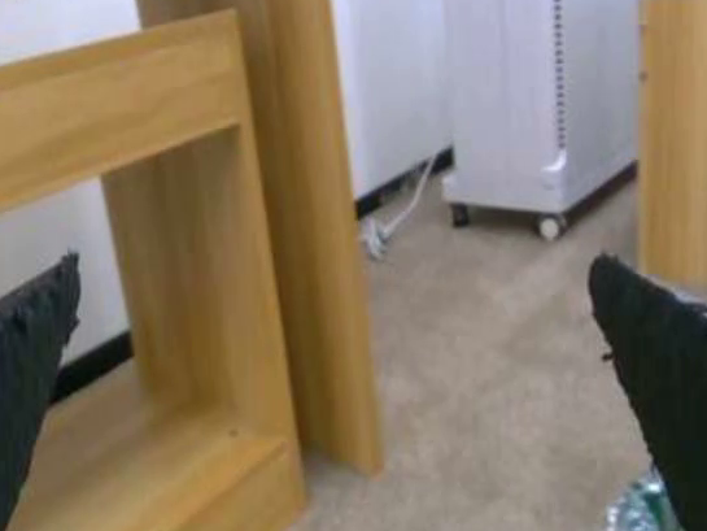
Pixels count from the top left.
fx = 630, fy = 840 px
the point at (522,170) distance to camera - 143 centimetres
the point at (162,320) or the point at (510,113) in front - the point at (162,320)
nearer to lens (the point at (214,49) / the point at (466,39)) - the point at (214,49)
